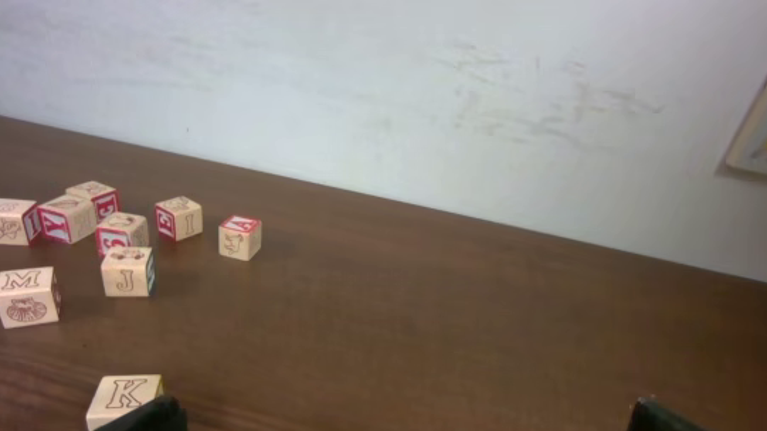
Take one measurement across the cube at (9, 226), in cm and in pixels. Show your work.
Actual span: about 3.9 cm
Edge pixels: (9, 199), (9, 244)
Span in pixels = 244 - 199 = 45 px
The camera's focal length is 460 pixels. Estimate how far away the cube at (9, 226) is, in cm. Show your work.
Depth = focal length * actual span / span in pixels = 460 * 3.9 / 45 = 39.9 cm
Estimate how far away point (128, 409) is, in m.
0.246
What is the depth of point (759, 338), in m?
0.498
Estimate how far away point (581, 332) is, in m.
0.442
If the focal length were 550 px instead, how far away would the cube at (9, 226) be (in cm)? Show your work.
Depth = focal length * actual span / span in pixels = 550 * 3.9 / 45 = 47.7 cm
